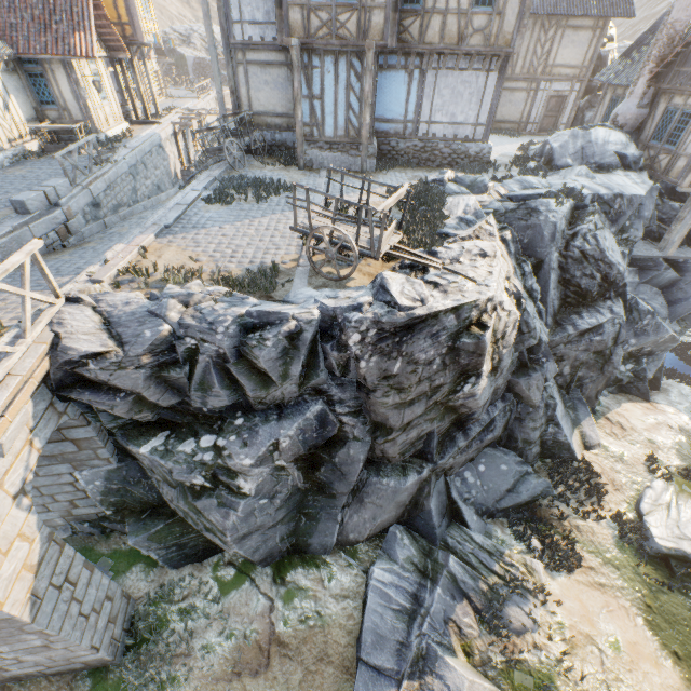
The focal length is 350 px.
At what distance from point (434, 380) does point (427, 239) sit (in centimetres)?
389

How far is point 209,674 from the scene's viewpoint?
282 inches

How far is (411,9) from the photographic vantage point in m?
12.2

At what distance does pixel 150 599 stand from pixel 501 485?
1000 centimetres

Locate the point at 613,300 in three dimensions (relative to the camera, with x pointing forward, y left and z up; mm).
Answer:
(13055, -10138, 1693)

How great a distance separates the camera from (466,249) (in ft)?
24.6

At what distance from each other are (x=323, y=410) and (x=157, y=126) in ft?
73.8

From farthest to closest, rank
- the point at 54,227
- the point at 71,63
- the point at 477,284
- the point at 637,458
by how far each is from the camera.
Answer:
the point at 71,63
the point at 637,458
the point at 54,227
the point at 477,284

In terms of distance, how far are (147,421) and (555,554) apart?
38.6 feet

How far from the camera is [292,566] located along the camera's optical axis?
9000 mm

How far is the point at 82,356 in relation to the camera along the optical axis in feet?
18.3

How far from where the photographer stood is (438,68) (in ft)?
44.5

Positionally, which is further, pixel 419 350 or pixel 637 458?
pixel 637 458

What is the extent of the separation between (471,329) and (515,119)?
23360 millimetres

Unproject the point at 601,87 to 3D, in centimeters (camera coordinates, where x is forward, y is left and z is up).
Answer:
(2497, -1853, 1861)

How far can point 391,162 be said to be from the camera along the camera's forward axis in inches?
604

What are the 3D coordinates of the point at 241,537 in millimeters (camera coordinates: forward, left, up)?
(7652, 2308, -4245)

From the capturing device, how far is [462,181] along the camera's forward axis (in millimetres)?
12227

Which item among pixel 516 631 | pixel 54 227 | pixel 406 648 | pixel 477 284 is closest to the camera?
pixel 477 284

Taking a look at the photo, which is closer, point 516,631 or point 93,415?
point 93,415

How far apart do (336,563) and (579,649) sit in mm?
6224

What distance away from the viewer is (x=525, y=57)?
2080 centimetres

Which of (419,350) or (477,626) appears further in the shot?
(477,626)
